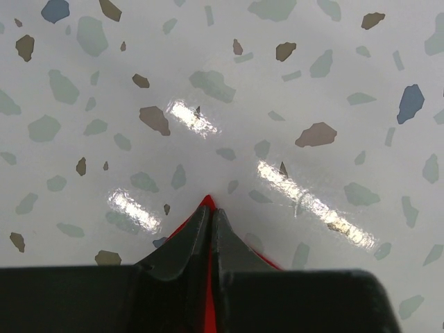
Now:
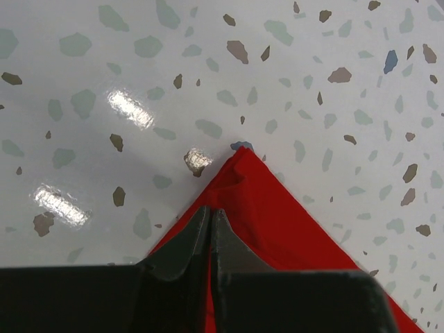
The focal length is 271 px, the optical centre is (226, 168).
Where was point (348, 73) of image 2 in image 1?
[331, 130]
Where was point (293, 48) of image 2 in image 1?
[235, 106]
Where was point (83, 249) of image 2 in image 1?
out of view
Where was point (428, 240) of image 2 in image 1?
out of view
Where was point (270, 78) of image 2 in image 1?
[202, 151]
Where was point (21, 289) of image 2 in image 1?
on the gripper
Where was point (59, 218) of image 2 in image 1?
out of view
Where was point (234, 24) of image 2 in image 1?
[147, 85]
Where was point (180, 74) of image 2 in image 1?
[83, 158]
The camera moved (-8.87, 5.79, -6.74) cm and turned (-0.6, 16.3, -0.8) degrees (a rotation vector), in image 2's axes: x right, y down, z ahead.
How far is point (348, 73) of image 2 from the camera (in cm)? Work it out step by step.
Match in image 1: (331, 130)
Lens distortion: small
Without the rotation = (331, 130) rotated by (0.6, -16.3, 0.8) degrees = (250, 130)
Shift in x = 250 − 348 = -98 px
Pixels from centre = 250 − 226 = 24 px
Depth = (focal length × move right − pixels from centre × move ahead) / shift = (271 × (-8.87) − 24 × (-6.74)) / (-98) = (-2403.77 − (-161.76)) / (-98) = -2242.01 / (-98) = 22.9 cm
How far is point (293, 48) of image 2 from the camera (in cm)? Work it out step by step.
Match in image 1: (235, 106)
Lens distortion: small
Without the rotation = (235, 106) rotated by (0.6, -16.3, 0.8) degrees = (157, 101)
Shift in x = 157 − 293 = -136 px
Pixels from centre = 157 − 226 = -69 px
Depth = (focal length × move right − pixels from centre × move ahead) / shift = (271 × (-8.87) − (-69) × (-6.74)) / (-136) = (-2403.77 − 465.06) / (-136) = -2868.83 / (-136) = 21.1 cm
